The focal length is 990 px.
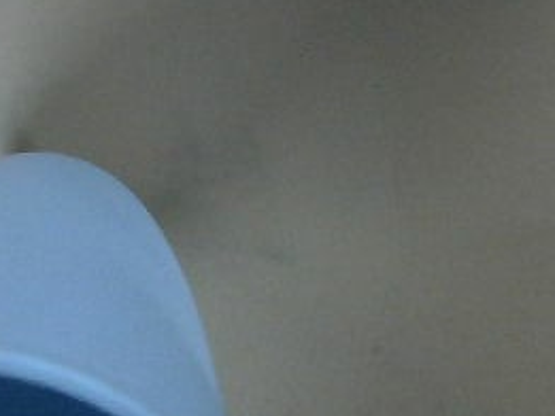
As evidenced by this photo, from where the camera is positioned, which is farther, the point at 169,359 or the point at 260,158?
the point at 260,158

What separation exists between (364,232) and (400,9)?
5.6 centimetres

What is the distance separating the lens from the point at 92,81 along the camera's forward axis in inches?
9.15

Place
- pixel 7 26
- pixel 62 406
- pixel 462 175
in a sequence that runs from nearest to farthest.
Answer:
pixel 62 406 < pixel 7 26 < pixel 462 175

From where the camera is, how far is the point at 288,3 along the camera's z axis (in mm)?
231

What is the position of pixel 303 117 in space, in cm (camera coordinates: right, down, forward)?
(0.6, -2.2, 24.1)

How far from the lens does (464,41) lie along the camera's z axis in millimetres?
239

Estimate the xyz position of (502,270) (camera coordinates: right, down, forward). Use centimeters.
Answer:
(5.6, 1.5, 26.1)

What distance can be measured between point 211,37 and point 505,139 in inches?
2.98

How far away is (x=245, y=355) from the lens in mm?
262

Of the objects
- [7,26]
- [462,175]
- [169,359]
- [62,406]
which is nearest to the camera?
[169,359]

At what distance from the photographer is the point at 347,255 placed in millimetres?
255

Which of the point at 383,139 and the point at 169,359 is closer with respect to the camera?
the point at 169,359

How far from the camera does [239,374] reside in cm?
26.4

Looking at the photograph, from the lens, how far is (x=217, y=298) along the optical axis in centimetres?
25.6

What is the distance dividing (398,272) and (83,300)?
130 millimetres

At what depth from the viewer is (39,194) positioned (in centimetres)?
18.7

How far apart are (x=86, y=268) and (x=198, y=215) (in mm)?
94

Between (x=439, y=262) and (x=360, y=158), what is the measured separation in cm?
3.5

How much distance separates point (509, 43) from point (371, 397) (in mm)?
98

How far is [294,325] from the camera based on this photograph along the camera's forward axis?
0.854 ft

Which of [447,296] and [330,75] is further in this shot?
[447,296]

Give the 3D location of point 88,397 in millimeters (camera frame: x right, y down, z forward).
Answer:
(-23, 23, 122)
